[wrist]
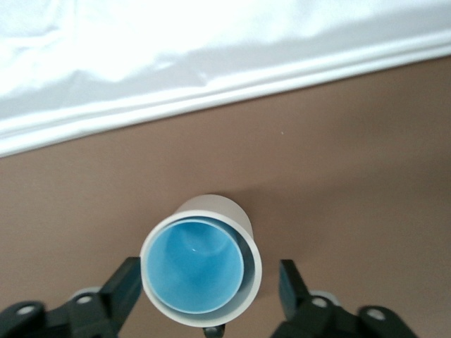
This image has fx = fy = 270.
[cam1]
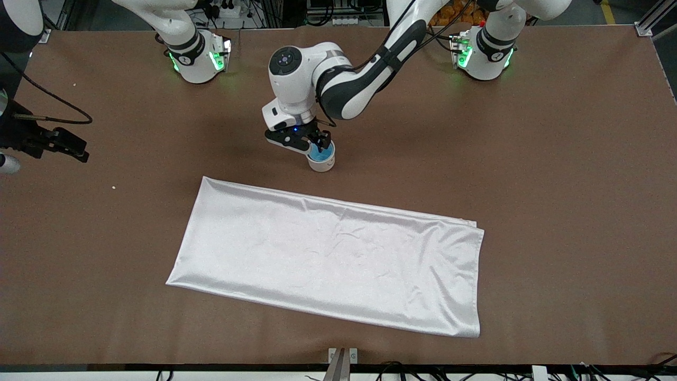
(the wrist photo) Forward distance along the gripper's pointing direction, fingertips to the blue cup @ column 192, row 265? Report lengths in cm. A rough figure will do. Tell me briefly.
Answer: Around 10 cm to go.
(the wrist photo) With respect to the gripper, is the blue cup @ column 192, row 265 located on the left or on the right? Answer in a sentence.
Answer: Pretty sure it's left.
